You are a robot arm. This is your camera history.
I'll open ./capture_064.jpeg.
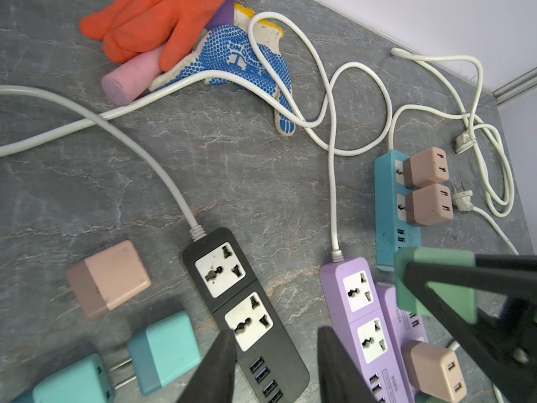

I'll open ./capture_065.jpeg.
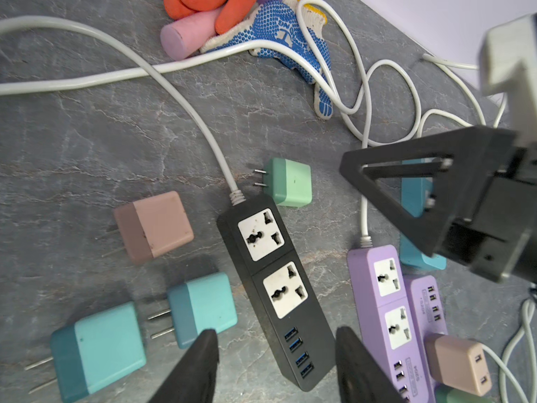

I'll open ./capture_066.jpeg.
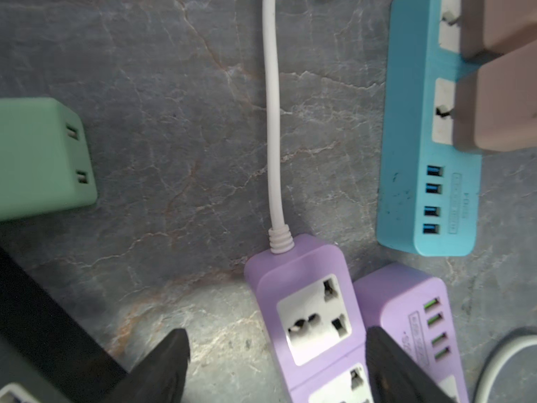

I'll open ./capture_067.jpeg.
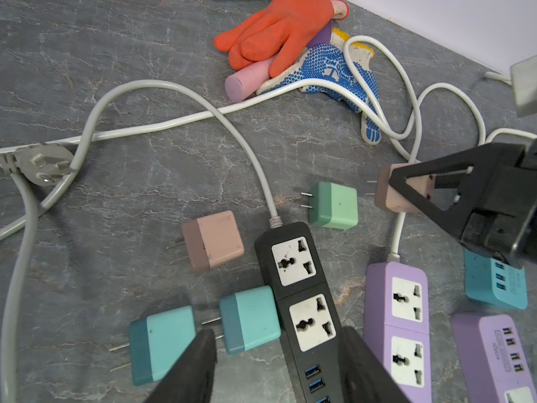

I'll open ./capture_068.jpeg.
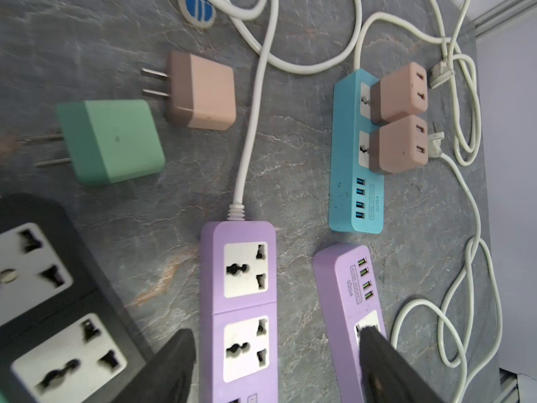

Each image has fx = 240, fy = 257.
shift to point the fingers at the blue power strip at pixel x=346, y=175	right: 76 millimetres and up: 8 millimetres
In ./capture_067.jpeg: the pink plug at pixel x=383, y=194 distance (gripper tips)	198 millimetres
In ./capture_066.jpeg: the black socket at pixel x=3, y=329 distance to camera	87 millimetres
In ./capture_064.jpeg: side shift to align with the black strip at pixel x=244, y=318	left: 23 millimetres
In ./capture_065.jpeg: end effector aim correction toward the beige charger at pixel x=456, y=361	right: 185 millimetres and down: 146 millimetres
